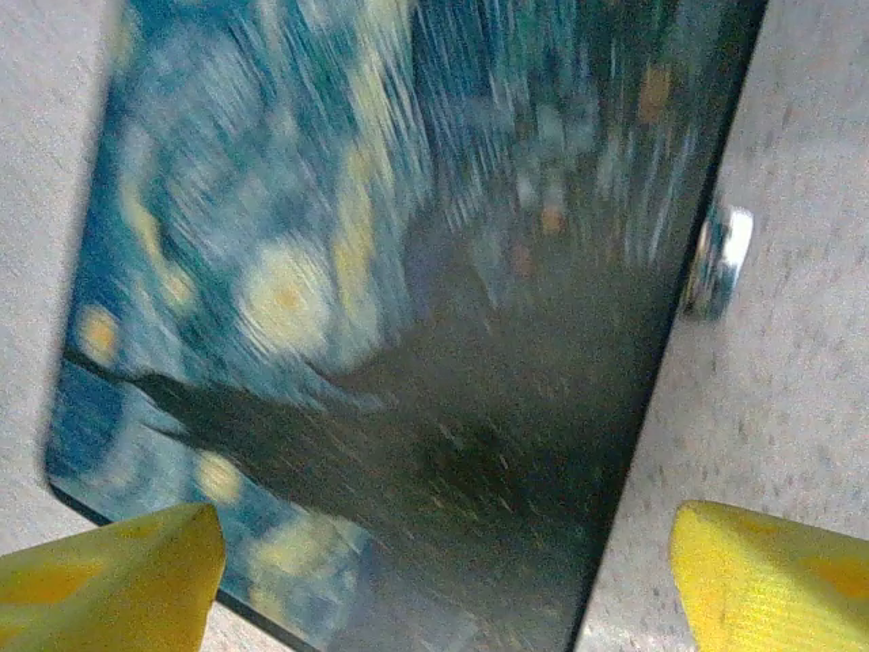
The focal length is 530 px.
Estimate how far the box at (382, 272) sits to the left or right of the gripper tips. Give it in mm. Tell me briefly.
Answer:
Something like 14 millimeters left.
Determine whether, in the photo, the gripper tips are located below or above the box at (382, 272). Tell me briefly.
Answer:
In the photo, the gripper tips are below the box at (382, 272).
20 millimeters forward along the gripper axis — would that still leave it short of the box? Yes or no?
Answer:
yes
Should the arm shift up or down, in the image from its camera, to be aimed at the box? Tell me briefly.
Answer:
Up, in the image.
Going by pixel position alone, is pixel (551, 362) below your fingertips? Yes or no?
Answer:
No.
